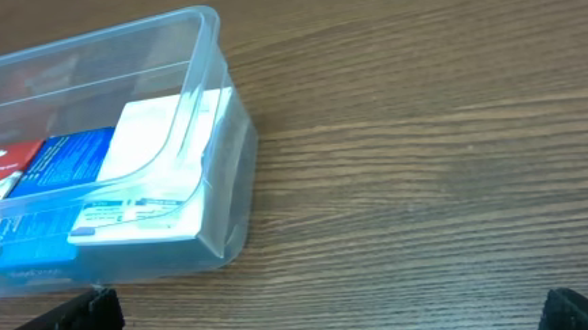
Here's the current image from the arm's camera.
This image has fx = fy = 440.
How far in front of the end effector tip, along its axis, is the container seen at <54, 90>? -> Something like 8.9in.
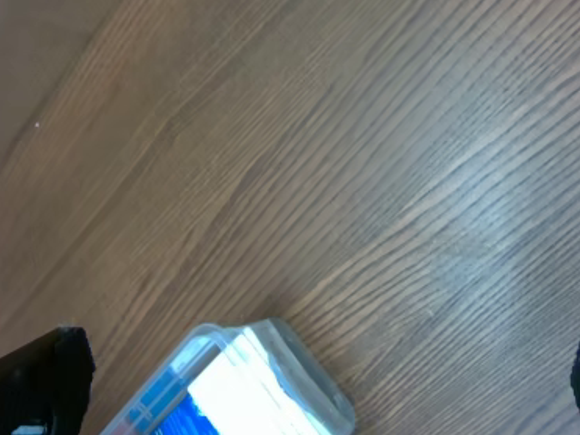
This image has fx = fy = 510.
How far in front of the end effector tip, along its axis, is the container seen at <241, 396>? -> Something like 8.4in.
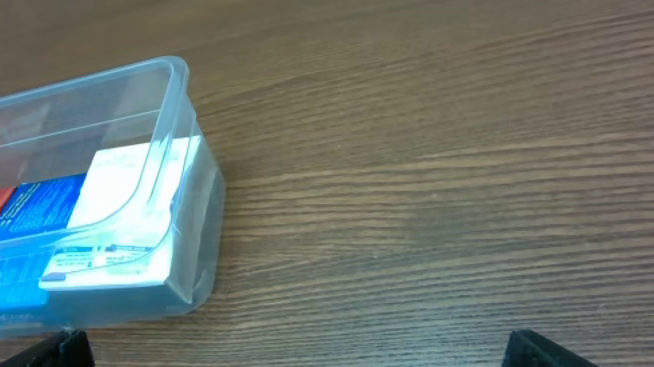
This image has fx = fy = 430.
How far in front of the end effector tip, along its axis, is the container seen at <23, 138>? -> Something like 8.9in.
